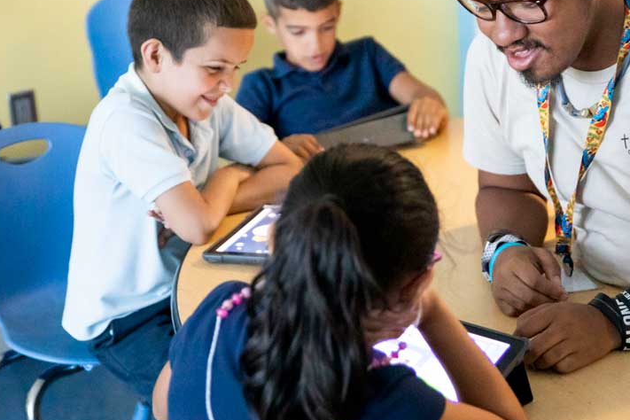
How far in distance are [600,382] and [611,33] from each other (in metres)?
0.53

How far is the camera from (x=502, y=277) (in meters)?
1.46

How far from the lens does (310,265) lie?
97cm

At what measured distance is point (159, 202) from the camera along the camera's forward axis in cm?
180

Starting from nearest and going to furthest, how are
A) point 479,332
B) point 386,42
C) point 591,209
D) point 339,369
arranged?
point 339,369 → point 479,332 → point 591,209 → point 386,42

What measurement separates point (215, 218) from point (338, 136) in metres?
0.53

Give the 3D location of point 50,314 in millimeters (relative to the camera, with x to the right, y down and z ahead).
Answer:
(-523, 205, 2100)

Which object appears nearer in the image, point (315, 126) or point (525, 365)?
point (525, 365)

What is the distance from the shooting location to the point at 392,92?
8.82ft

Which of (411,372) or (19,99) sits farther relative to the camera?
(19,99)

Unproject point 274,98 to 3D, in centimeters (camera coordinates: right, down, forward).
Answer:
(-10, -29, 266)

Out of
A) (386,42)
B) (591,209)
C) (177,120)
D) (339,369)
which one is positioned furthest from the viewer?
(386,42)

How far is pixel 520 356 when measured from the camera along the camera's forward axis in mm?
1238

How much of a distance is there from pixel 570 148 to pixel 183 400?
29.2 inches

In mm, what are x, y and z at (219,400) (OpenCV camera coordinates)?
(-98, 196, 1082)

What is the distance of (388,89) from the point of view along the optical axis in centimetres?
272

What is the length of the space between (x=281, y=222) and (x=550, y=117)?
69 centimetres

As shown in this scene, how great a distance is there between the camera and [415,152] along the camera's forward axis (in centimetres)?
222

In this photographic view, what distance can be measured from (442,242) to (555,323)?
1.31ft

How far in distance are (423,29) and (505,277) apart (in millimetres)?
2323

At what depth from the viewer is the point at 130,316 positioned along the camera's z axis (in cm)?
193

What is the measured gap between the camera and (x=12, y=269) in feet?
6.90

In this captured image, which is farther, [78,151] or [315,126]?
[315,126]
